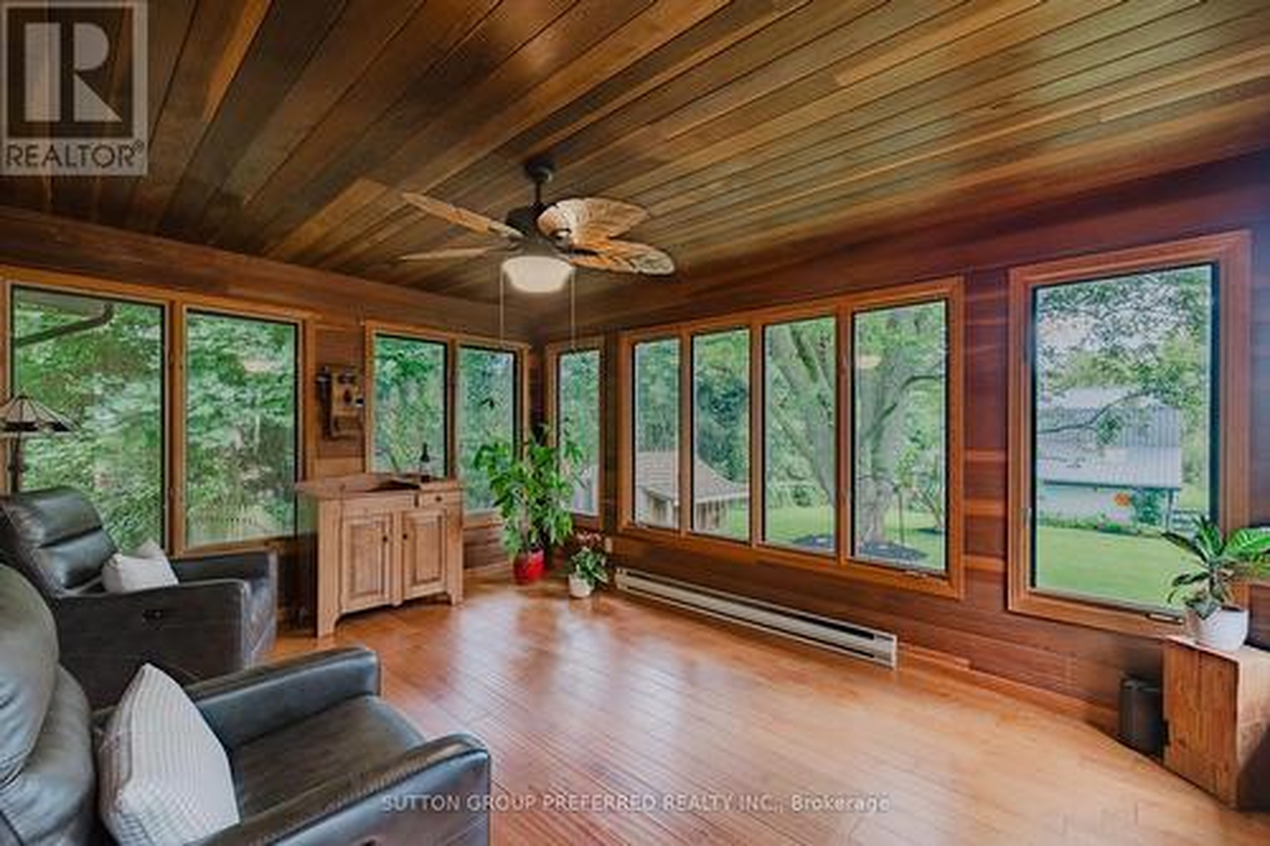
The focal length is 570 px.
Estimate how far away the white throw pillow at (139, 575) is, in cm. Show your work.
Edge pixels: (101, 573), (175, 573)
Actual size ≈ 33.0 cm
Size in pixels = 175 - 101 = 74 px
Distance = focal length * actual size / size in pixels = 570 * 33.0 / 74 = 254.2 cm
